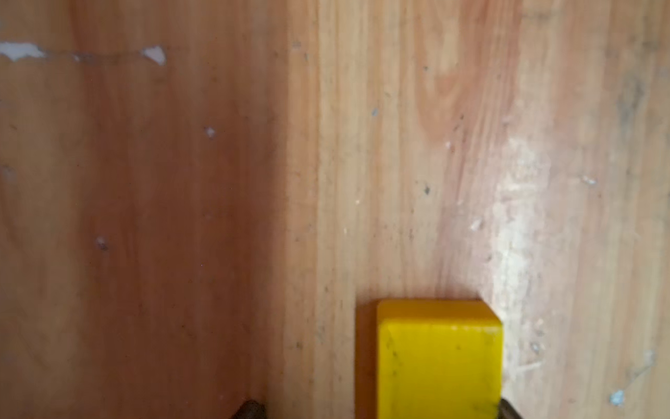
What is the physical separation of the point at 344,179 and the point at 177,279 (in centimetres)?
5.0

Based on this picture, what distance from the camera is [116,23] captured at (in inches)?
3.65

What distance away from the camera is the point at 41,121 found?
9.6 cm

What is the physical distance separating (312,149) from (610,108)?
7.7 cm

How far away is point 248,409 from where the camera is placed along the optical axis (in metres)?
0.092

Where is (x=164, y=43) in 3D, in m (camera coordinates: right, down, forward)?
(-0.041, -0.038, 0.092)

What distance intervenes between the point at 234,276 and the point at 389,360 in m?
0.045

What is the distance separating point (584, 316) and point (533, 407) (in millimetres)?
28

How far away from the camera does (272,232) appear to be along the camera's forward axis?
3.68 inches

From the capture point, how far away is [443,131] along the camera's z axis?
0.088 meters

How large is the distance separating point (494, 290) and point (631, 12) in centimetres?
7.4

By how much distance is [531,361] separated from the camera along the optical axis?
0.295 feet

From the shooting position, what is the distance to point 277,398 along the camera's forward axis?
0.318ft

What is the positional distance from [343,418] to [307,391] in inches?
0.49

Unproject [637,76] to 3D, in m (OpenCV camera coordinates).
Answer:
(0.077, -0.032, 0.082)

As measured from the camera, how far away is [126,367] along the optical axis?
100 millimetres

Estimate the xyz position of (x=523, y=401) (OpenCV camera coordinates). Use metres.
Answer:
(0.053, 0.050, 0.091)

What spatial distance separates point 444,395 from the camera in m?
0.077
